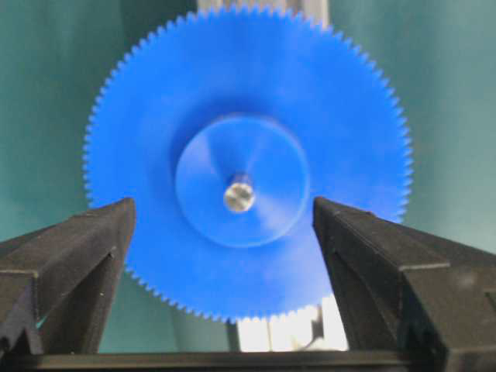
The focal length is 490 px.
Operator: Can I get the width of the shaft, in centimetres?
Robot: 1.2 cm
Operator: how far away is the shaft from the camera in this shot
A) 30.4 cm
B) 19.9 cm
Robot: B) 19.9 cm
